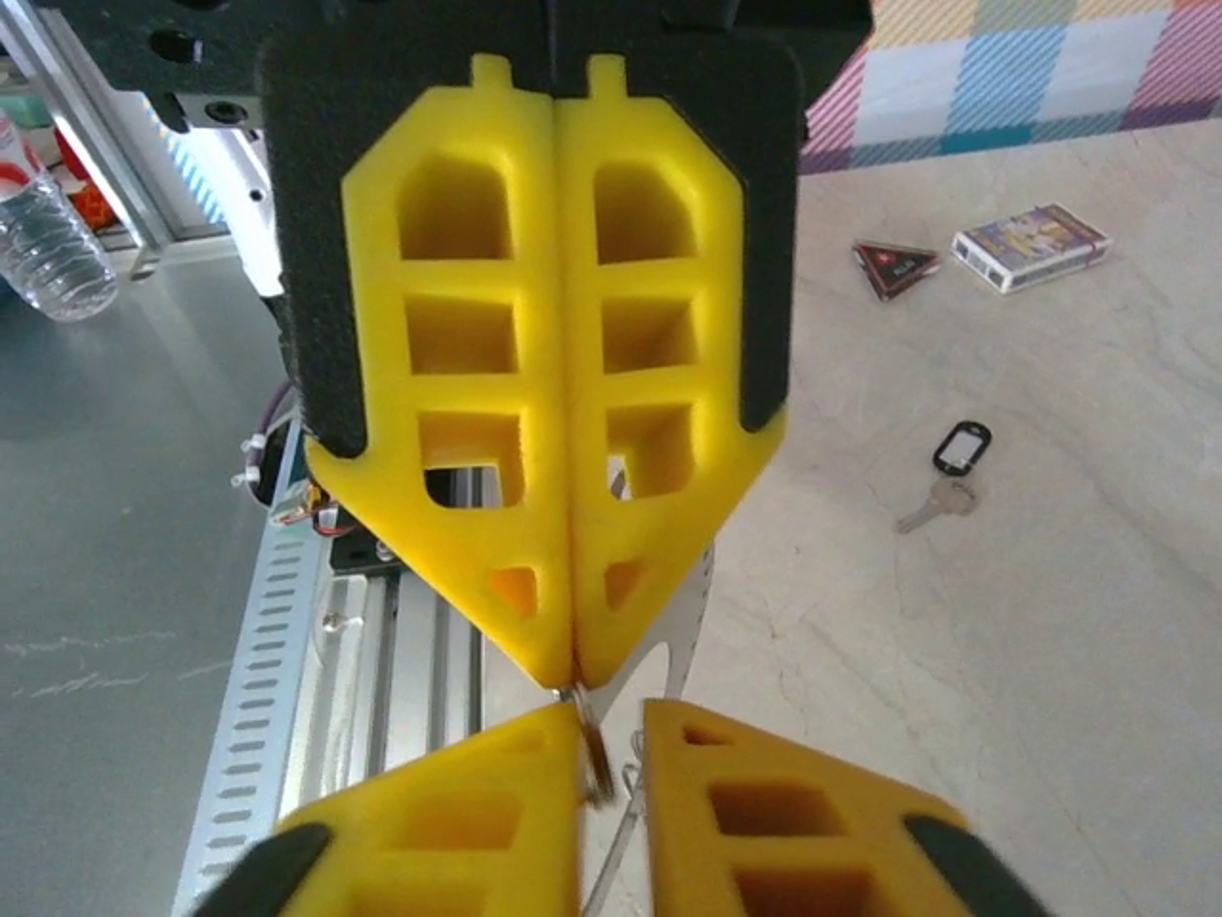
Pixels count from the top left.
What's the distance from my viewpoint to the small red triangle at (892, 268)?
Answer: Approx. 55.2 centimetres.
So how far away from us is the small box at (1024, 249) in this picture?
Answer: Approx. 53.2 centimetres.
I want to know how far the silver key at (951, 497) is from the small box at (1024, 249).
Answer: Approx. 22.7 centimetres.
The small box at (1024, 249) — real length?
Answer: Approx. 9.2 centimetres.
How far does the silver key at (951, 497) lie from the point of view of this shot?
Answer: Approx. 42.6 centimetres.
